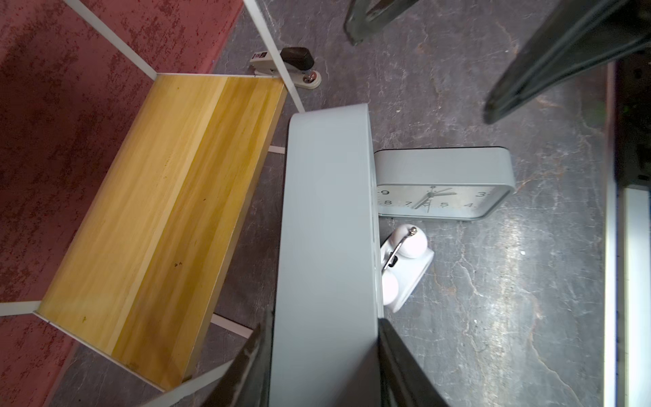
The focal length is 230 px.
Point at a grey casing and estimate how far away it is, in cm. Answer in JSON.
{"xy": [329, 293], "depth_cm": 8.9}
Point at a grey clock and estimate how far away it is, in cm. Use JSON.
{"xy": [432, 182], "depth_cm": 23.8}
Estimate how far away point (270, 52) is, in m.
0.217
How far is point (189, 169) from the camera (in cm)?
24.5
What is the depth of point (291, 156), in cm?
11.3
